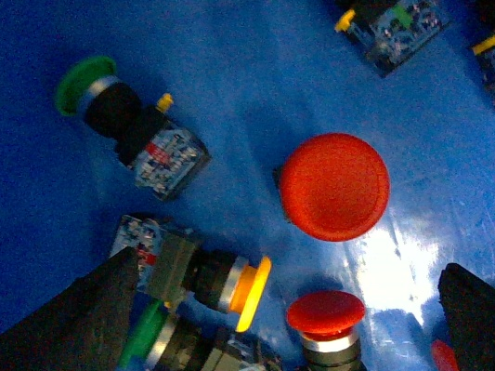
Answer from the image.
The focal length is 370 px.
1. How far is the yellow button at pixel column 251, row 293 beyond where the jaws currently end, along the gripper axis in cm?
Approx. 4.1 centimeters
2. How far is the smaller red button at pixel column 326, row 312 beyond where the jaws currently end, along the gripper axis in cm?
Approx. 4.0 centimeters
3. How far is the big red cap at pixel column 335, row 187 beyond where the jaws currently end, along the gripper axis in cm?
Approx. 3.0 centimeters
4. What's the left-right separation from the fingertips to the big red cap at pixel column 335, row 187 in cm?
1.9 centimeters right
5. Need the vertical delta between the gripper's pointing axis and the smaller red button at pixel column 326, row 312 in end-effector coordinates. I need it in cm.
6.7 centimeters down
6. In the image seen by the wrist camera, must the arm shift upward or downward to aim at the yellow button at pixel column 251, row 293?
Down
7. Does reaching the smaller red button at pixel column 326, row 312 mean moving the hand left or right?
Right
